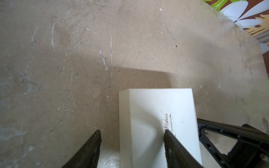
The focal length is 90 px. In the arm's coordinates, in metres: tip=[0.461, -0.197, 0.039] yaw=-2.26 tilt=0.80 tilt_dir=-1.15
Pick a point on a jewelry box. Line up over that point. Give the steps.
Jewelry box: at (145, 109)
Where the gripper would land: (133, 135)
Offset right in the picture ≈ 0.007 m
Offset up in the picture ≈ 0.024 m
Picture right, in the arm's axes = (cos(yaw), sin(yaw)) = (cos(-2.26), sin(-2.26)) = (-0.636, -0.772)
Picture up, in the arm's axes = (-sin(yaw), cos(yaw)) = (0.772, -0.636)
Move = offset right · picture right + offset up · picture up = 0.007 · (-0.636, -0.772) + 0.024 · (0.772, -0.636) = (0.014, -0.021) m
Target = tip + move = (0.461, -0.197) + (0.014, -0.021) = (0.475, -0.218) m
Distance to move = √(0.014² + (-0.021)²) = 0.025 m
Lined up before moving (within 0.02 m)? 0.025 ≥ 0.02, so no
